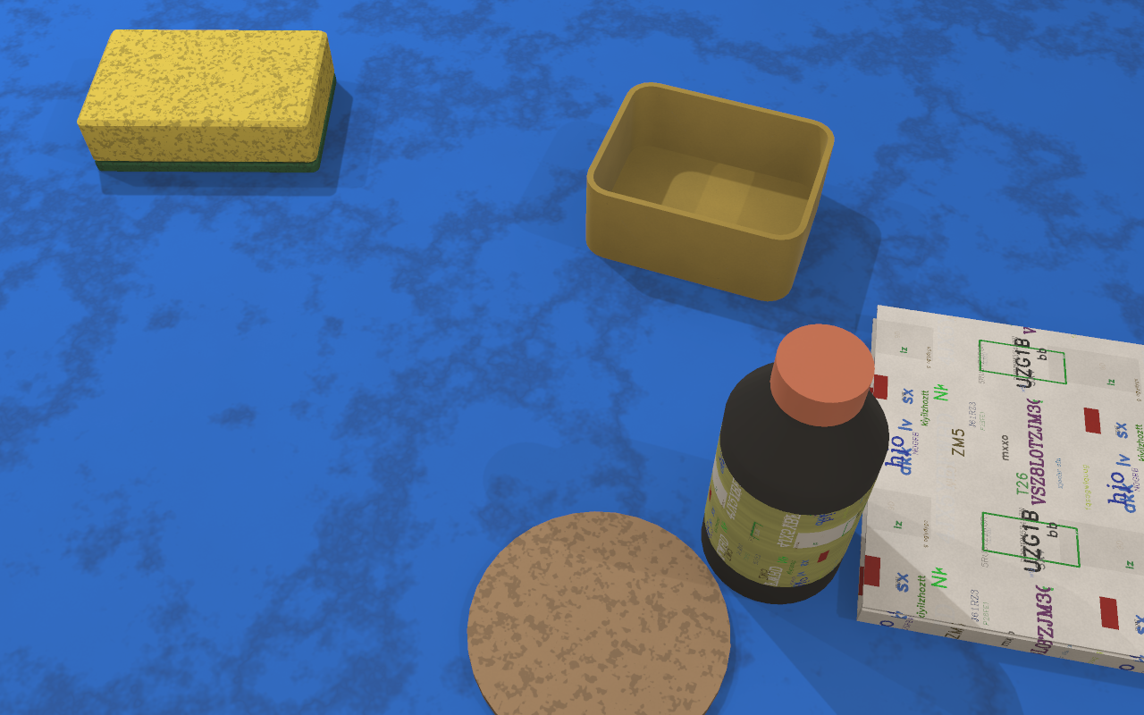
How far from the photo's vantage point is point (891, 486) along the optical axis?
443 millimetres

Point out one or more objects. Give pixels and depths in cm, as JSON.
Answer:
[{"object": "coaster", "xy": [598, 622], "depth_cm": 41.6}, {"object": "tray", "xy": [708, 180], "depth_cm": 55.4}]

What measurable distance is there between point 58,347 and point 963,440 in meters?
0.385

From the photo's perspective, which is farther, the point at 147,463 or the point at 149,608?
the point at 147,463

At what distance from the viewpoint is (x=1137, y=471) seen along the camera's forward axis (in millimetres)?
448

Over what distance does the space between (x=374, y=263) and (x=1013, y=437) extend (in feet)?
0.942

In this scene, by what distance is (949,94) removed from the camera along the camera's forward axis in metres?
0.596

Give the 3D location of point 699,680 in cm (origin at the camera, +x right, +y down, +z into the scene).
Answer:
(4.5, 11.5, 40.3)

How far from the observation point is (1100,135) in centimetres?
57.8

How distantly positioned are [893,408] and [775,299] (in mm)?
77

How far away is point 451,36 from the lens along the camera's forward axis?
0.624 metres

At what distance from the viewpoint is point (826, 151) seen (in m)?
0.512

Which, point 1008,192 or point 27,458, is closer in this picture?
point 27,458

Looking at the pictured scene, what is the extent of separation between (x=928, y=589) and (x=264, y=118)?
0.359 metres

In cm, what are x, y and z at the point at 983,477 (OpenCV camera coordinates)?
(16.1, 4.7, 44.6)

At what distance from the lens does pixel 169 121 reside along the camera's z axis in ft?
1.757

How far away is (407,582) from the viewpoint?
1.411 ft

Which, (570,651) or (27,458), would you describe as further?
(27,458)
